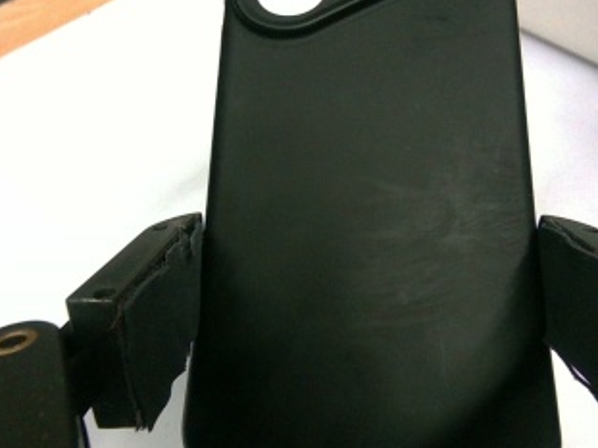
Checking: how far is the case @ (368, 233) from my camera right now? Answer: 9.5 centimeters.
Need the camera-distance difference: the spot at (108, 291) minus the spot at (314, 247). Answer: -2.8 centimeters.
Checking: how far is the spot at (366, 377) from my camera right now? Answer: 8.9 centimeters.
